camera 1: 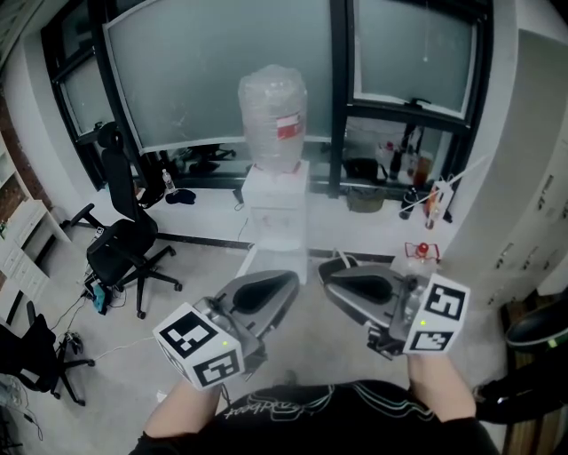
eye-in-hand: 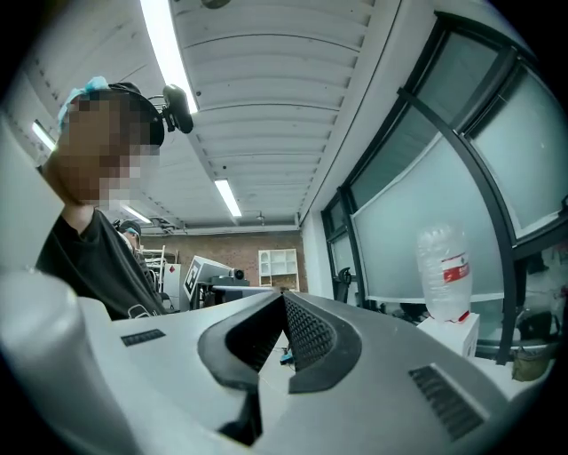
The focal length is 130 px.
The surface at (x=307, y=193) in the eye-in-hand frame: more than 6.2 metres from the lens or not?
Nope.
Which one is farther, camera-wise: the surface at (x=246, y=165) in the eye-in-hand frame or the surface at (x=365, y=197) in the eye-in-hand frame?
The surface at (x=246, y=165) in the eye-in-hand frame is further.
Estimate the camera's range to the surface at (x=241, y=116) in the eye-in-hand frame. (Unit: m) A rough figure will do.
1.3 metres or so.
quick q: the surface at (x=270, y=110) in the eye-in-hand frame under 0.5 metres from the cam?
Nope.
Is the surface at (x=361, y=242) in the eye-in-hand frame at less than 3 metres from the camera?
Yep.
